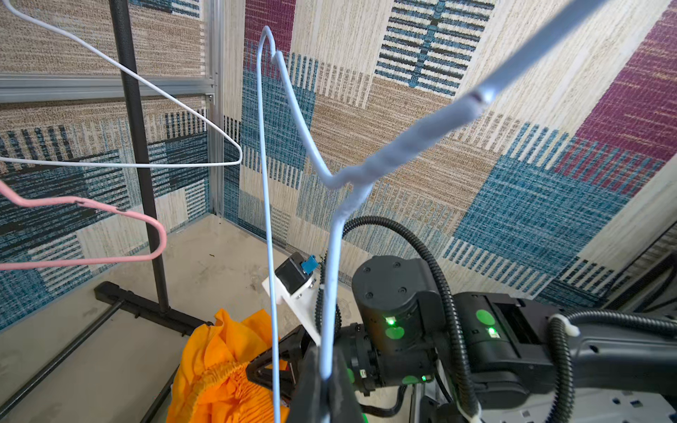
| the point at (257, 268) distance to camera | 618 mm |
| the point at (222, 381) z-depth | 300 mm |
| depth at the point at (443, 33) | 416 mm |
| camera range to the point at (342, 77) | 510 mm |
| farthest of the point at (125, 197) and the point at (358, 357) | the point at (125, 197) |
